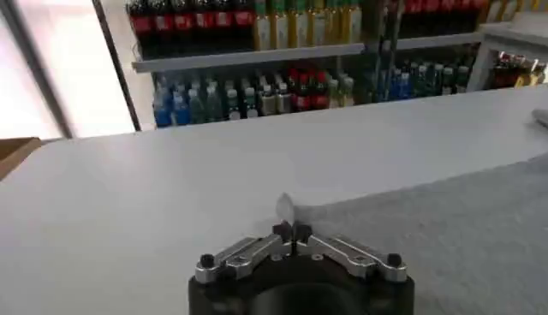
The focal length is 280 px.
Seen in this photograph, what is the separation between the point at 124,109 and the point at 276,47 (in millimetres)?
1132

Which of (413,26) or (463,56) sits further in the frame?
(463,56)

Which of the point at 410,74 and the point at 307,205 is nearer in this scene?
the point at 307,205

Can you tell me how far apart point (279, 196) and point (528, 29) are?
1.139m

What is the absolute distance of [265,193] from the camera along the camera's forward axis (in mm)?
264

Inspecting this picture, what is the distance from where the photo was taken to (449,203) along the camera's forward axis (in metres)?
0.237

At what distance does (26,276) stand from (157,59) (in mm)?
956

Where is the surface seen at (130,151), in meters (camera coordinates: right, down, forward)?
(-0.174, -0.012, 0.339)

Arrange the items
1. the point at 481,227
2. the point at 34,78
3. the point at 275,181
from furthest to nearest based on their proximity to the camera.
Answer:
the point at 34,78 > the point at 275,181 > the point at 481,227

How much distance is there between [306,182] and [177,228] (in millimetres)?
123

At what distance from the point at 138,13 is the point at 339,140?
37.32 inches

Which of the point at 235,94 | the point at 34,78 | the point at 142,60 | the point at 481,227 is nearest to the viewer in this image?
the point at 481,227

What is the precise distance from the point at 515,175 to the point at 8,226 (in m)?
0.460

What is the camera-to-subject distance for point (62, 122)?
166.4 cm

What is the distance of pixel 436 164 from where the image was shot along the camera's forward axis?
0.293m

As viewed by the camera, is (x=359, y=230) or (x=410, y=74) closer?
(x=359, y=230)

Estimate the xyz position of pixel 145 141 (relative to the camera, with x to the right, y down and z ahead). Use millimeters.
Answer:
(-165, -25, 358)

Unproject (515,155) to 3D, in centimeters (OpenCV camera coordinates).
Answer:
(25.9, -0.6, 30.2)

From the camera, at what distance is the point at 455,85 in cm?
130.5

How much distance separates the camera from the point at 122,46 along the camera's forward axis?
1303 millimetres

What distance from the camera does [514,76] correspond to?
1.332m

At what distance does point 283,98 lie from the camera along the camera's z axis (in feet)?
3.858

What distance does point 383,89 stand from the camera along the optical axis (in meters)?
1.138
